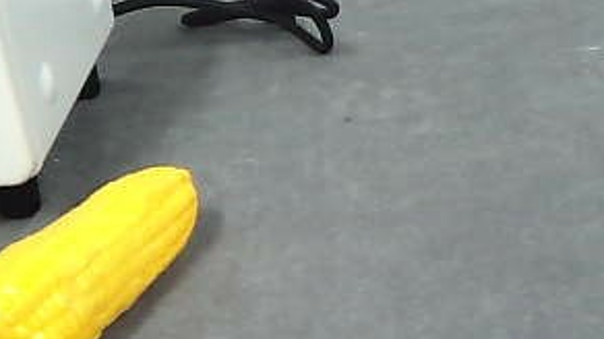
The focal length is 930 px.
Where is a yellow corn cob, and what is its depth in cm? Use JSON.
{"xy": [75, 280], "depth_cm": 32.7}
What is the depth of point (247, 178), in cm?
46.0
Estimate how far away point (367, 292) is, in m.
0.375
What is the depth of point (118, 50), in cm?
62.0
